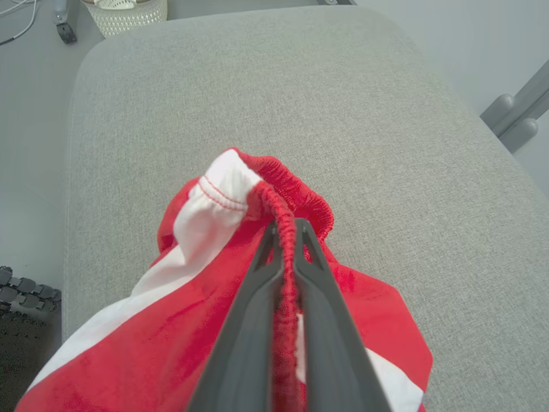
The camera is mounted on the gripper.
Distance of the surface at x=215, y=72 from camera < 74 cm? Yes or no?
Answer:
Yes
For this image, determine the depth of the surface at x=513, y=177. Roughly is fine.
Answer:
Depth: 28 cm.
Check which of the surface at x=269, y=88 and the surface at x=534, y=138 is farther from the camera.
Answer:
That's the surface at x=534, y=138.
Estimate the distance from the camera to the surface at x=545, y=349. Roughly is fine.
Answer:
20 cm.
How far is the surface at x=473, y=161 from me, looking through this camera? Roughly is fine.
Answer:
28 cm from the camera.
How far back from the lens is the surface at x=169, y=147? Roughly is fine.
Answer:
Approximately 27 cm.
